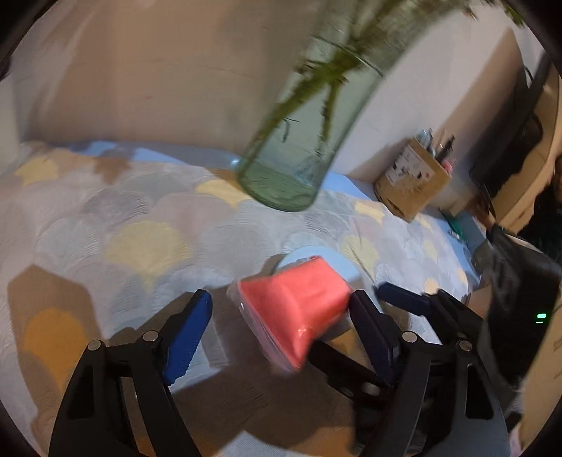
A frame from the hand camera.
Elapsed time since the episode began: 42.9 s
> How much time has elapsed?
42.9 seconds
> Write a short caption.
Gripper fingers on either side of a pink object on a patterned tablecloth, with a glass vase behind.
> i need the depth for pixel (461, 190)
0.511 m
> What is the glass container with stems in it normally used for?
It is normally used to hold cut flowers or plant stems in water.
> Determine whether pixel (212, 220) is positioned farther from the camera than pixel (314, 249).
no
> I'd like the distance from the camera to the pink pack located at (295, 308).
0.114 m
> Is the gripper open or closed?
It is open.
